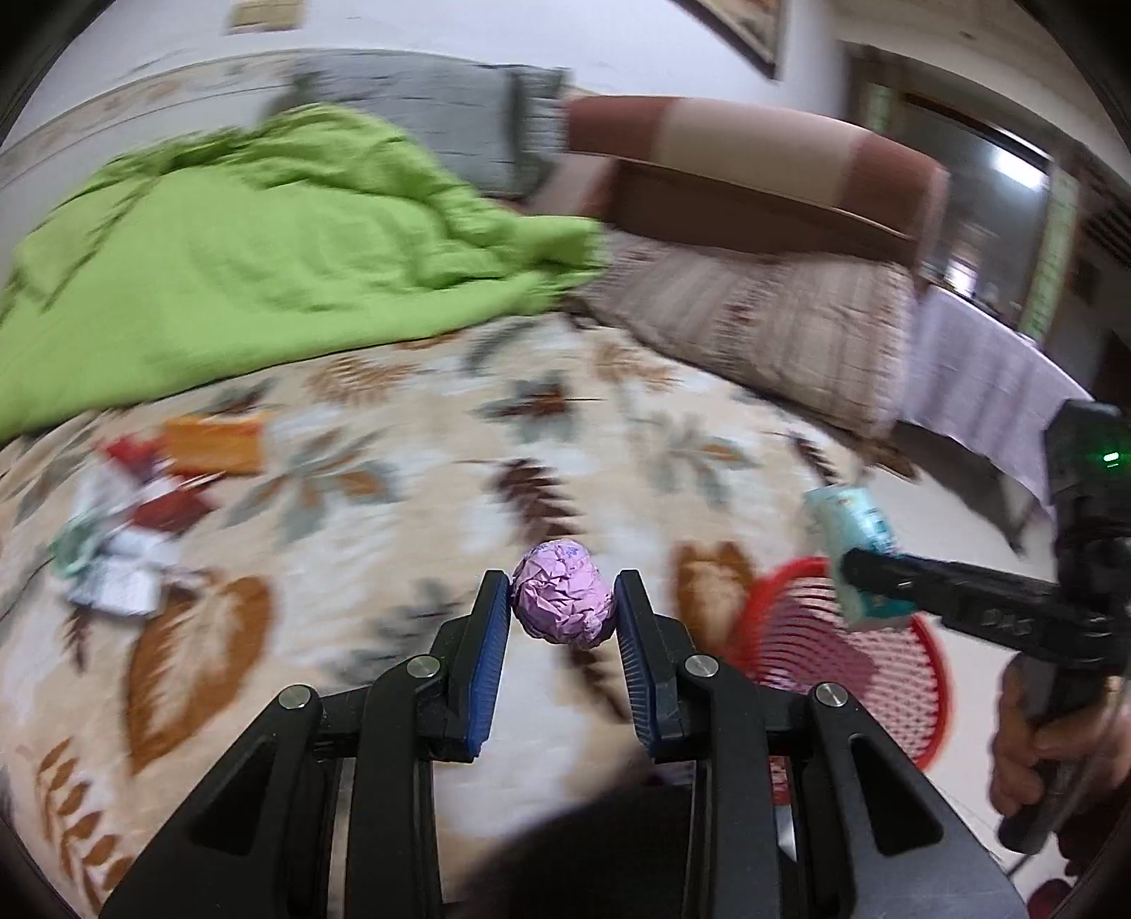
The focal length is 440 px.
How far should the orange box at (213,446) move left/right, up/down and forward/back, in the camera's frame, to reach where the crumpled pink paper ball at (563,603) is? Right: 30cm; down: 5cm; back: 17cm.
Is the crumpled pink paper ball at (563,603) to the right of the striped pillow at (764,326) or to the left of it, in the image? Left.
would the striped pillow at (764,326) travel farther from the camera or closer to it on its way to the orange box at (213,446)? Closer.
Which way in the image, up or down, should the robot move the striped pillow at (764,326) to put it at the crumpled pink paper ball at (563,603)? Down.
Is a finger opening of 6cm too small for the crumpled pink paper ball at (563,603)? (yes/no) No.
